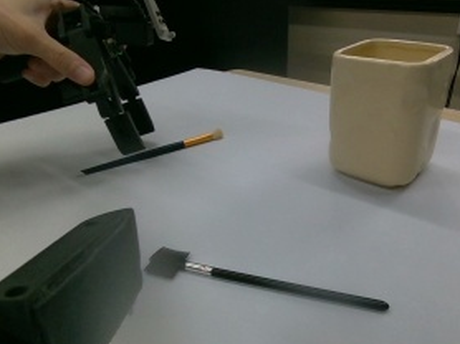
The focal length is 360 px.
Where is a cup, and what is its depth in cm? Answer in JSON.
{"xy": [389, 78], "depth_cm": 26.9}
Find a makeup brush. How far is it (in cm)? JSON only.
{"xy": [212, 136], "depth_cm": 42.5}
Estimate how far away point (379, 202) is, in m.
0.308
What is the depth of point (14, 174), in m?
0.375
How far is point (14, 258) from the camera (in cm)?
26.4
